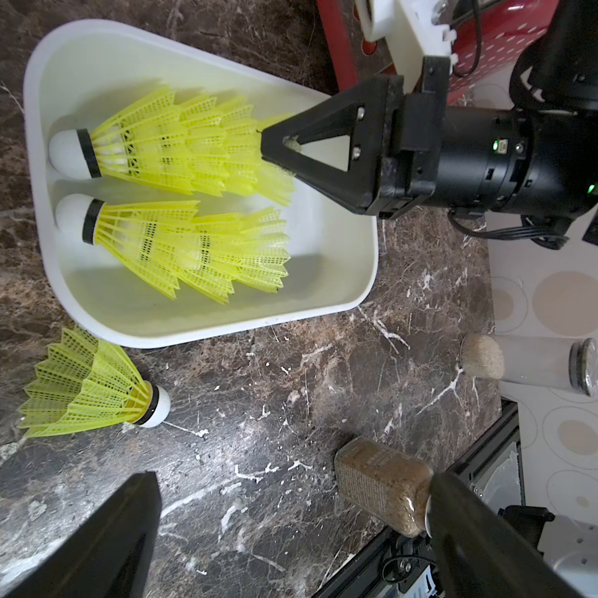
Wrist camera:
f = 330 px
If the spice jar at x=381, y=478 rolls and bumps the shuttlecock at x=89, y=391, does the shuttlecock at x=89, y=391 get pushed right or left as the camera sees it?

left

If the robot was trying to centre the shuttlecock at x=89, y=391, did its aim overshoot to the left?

no

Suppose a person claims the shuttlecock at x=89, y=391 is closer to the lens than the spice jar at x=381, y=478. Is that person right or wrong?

right

